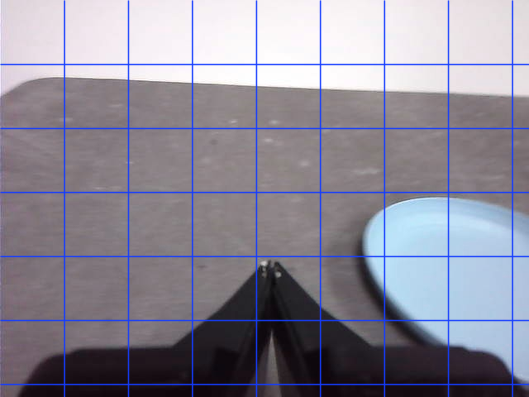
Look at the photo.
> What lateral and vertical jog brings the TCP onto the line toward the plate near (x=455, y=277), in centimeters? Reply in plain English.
Go 15 cm right and 10 cm down.
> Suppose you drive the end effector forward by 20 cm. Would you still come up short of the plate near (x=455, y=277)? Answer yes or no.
No.
